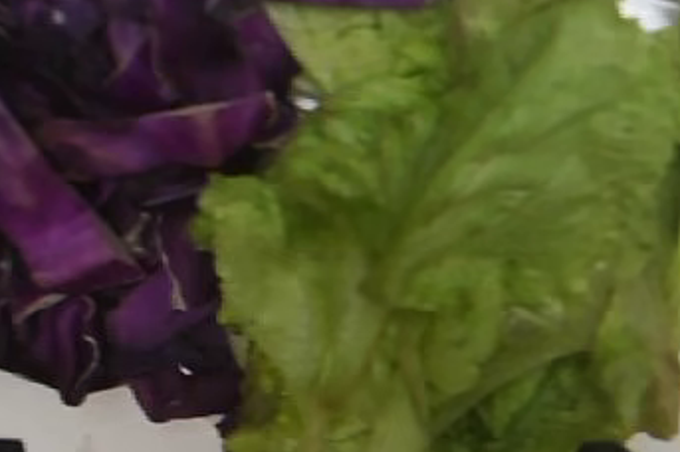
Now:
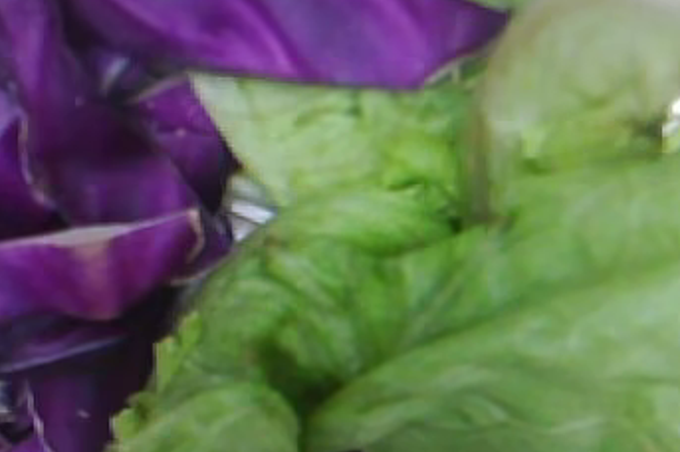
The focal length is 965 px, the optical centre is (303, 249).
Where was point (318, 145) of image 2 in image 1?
[352, 51]
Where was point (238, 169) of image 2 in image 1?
[298, 71]
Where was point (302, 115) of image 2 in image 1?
[340, 30]
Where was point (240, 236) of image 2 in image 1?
[300, 114]
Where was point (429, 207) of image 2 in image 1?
[428, 89]
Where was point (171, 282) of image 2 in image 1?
[255, 145]
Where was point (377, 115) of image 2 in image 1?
[392, 28]
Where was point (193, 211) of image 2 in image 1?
[269, 93]
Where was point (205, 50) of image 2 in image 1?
out of view
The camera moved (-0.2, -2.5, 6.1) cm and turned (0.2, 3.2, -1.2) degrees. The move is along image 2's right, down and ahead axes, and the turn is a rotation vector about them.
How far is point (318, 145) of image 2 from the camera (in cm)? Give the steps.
Match in image 1: (352, 51)
Lens distortion: small
Without the rotation = (352, 51) rotated by (-0.2, -3.2, 1.2) degrees = (302, 55)
Disparity in y = 55 − 145 = -90 px
Pixels from centre = 55 − 249 = -194 px
Depth = (focal length × move down − pixels from centre × move ahead) / disparity = (965 × (-2.5) − (-194) × 6.1) / (-90) = (-2412.5 − (-1183.4)) / (-90) = -1229.1 / (-90) = 13.7 cm
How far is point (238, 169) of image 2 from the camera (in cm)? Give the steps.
Match in image 1: (298, 71)
Lens distortion: small
Without the rotation = (298, 71) rotated by (-0.2, -3.2, 1.2) degrees = (248, 74)
Disparity in y = 74 − 169 = -95 px
Pixels from centre = 74 − 249 = -175 px
Depth = (focal length × move down − pixels from centre × move ahead) / disparity = (965 × (-2.5) − (-175) × 6.1) / (-95) = (-2412.5 − (-1067.5)) / (-95) = -1345 / (-95) = 14.2 cm
